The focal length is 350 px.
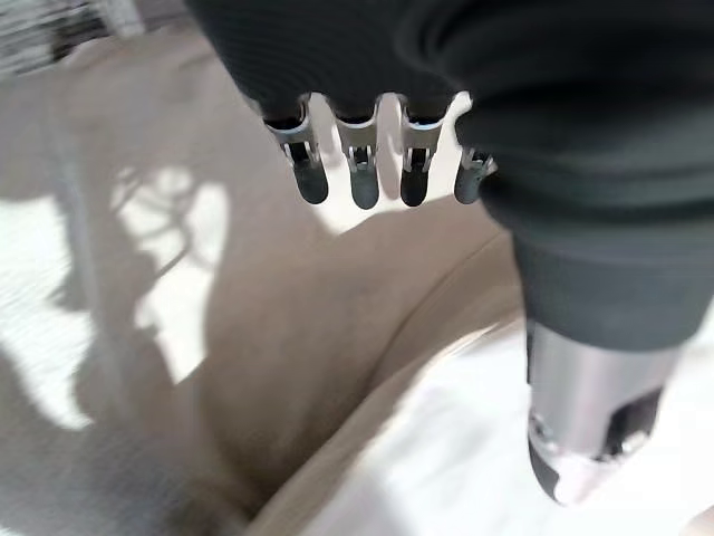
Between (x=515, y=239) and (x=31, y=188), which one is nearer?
(x=515, y=239)

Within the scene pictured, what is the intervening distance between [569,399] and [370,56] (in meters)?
0.090

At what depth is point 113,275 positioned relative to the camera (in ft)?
0.891

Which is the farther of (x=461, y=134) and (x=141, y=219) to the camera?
(x=141, y=219)

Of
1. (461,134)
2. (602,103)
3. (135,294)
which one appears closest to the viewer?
(602,103)

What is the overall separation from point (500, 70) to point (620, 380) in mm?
69

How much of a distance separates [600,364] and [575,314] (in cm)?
1.4

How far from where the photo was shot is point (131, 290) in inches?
10.69

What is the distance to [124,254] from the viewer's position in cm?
27.7

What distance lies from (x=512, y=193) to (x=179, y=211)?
294mm

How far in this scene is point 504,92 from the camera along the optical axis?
0.057 metres

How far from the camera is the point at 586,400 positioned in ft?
0.274

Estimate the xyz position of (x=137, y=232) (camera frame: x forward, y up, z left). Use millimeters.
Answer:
(282, 45, 182)

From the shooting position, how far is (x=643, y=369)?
0.075 m

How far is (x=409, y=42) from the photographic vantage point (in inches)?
2.42

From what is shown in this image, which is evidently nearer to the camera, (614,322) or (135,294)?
(614,322)

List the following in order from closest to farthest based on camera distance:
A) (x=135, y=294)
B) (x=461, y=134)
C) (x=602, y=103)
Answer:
(x=602, y=103)
(x=461, y=134)
(x=135, y=294)

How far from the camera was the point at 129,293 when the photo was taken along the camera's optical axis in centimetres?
27.1

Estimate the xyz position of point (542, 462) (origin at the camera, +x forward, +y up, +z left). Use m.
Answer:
(0.103, -0.051, -0.052)

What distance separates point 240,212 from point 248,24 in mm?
245

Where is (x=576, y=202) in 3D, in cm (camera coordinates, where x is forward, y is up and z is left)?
(5.8, 1.4, -3.5)

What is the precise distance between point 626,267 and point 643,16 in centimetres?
3.8

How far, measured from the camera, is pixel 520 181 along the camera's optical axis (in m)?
0.063
